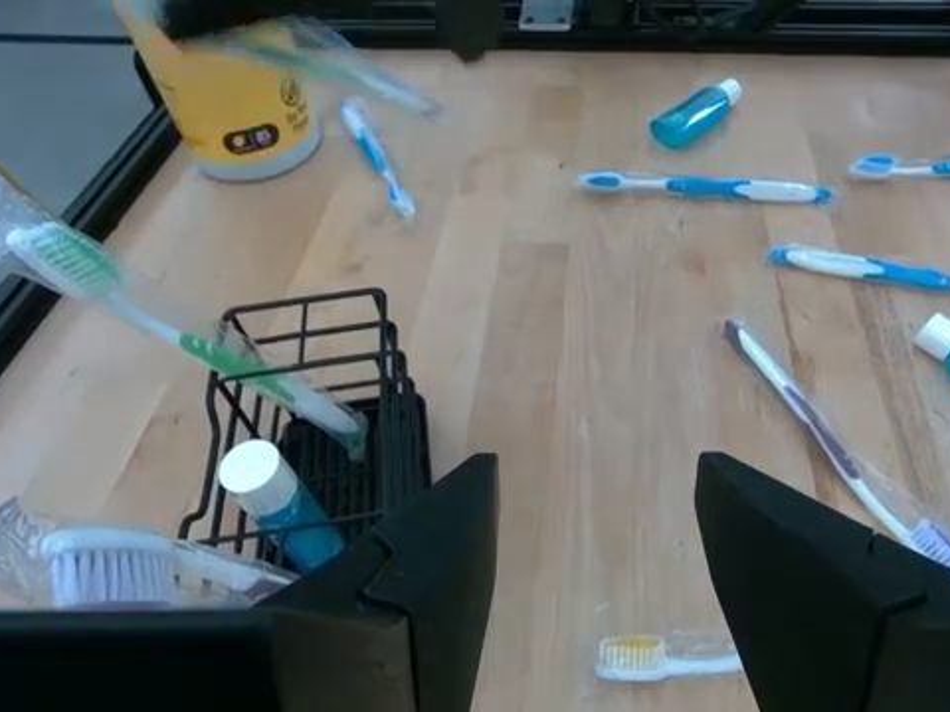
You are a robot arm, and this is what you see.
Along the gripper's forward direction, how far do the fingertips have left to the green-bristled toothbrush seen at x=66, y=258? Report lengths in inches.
3.9 inches

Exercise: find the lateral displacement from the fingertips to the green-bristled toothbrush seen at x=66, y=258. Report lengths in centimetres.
15.5 centimetres left

